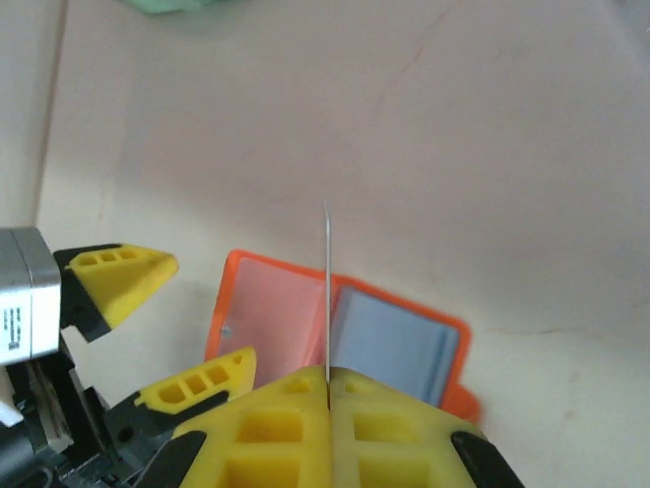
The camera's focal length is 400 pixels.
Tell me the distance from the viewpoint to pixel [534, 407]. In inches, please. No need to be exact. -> 7 inches
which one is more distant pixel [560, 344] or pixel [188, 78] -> Pixel [188, 78]
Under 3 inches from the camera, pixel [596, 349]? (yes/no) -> No
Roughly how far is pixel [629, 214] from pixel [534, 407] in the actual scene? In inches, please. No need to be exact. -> 4 inches
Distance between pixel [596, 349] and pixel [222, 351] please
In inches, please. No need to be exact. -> 9 inches
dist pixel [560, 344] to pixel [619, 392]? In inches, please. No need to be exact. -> 1 inch
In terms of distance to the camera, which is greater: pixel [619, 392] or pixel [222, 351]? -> Pixel [222, 351]
